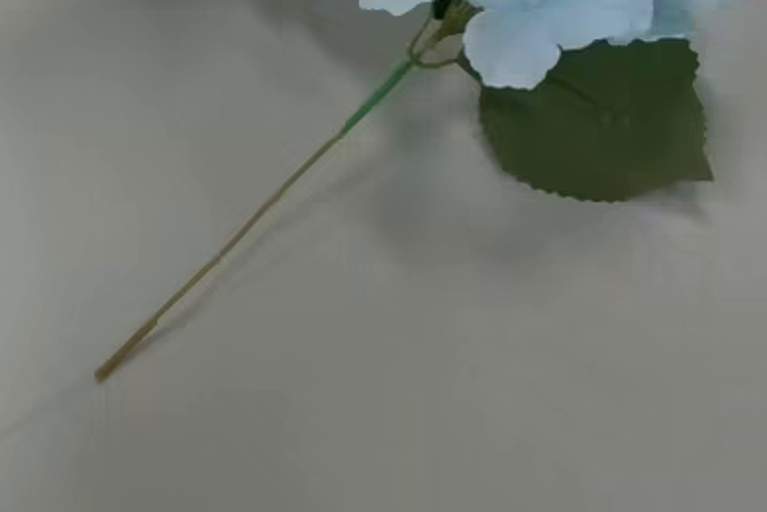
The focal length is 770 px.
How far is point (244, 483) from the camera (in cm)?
30.3
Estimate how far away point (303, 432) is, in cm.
30.3
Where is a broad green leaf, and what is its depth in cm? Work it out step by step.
Position in the image: (607, 122)
Opposite edges: (487, 137), (701, 110)
Size in the image = √((701 - 487)² + (137 - 110)²) = 216 px
Real size ≈ 8.3 cm
Distance = focal length × real size / size in the image = 770 × 8.3 / 216 = 29.6 cm
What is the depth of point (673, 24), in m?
0.26
